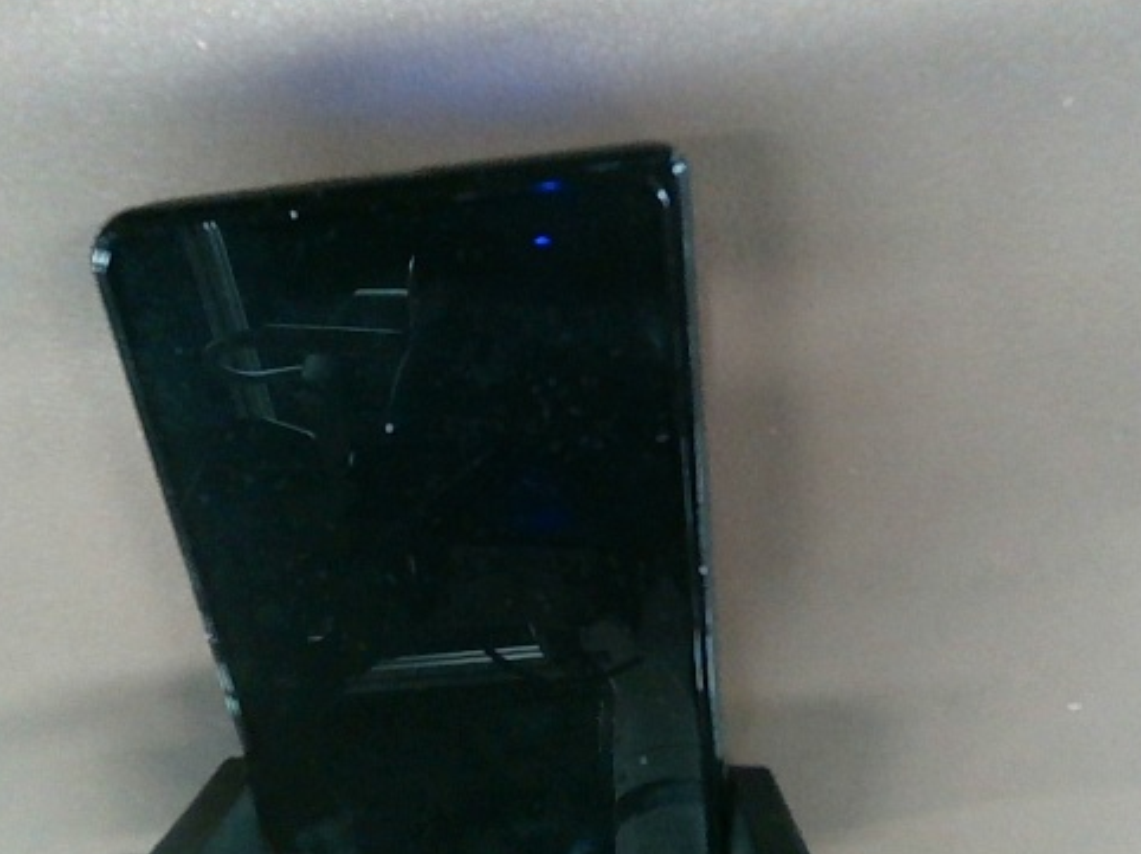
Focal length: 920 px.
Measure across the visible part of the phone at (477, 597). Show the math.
Actual size ≈ 6.5 cm
Opposite edges: (204, 614), (705, 584)
Size in the image = √((705 − 204)² + (614 − 584)²) = 502 px
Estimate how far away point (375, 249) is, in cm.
10.1
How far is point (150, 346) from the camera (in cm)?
10.6
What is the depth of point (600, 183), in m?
0.098
